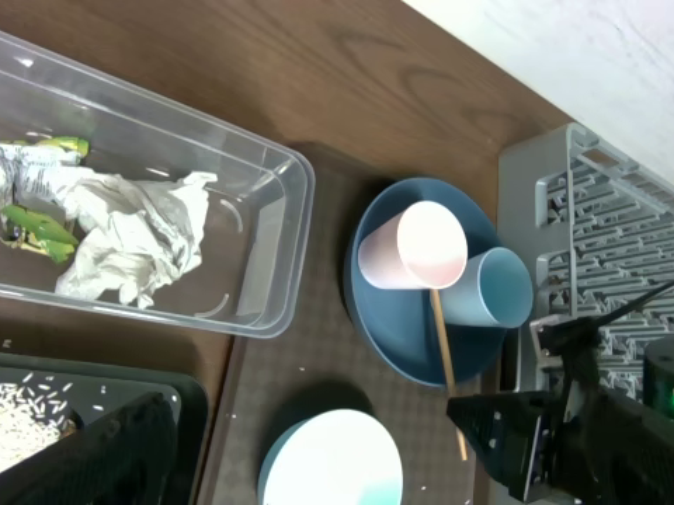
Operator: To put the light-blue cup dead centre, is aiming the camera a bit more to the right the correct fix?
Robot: yes
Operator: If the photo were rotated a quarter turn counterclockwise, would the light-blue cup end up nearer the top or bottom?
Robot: top
